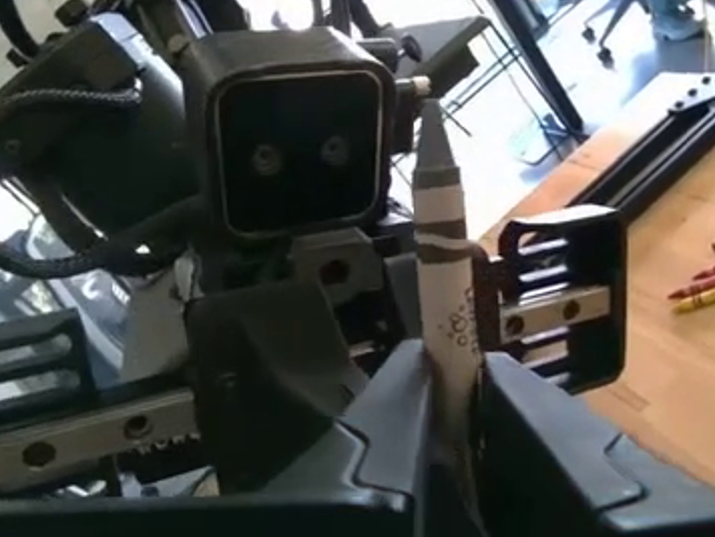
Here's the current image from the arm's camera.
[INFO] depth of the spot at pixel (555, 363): 199 mm.
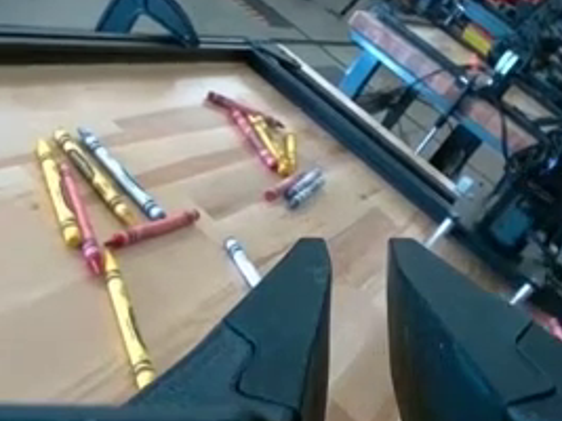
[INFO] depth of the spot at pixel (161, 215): 444 mm.
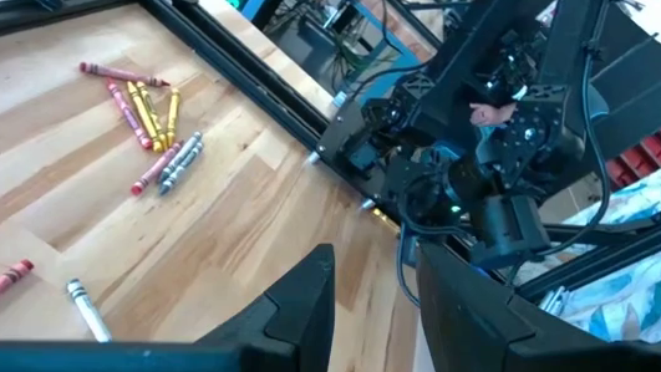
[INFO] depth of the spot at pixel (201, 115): 494 mm.
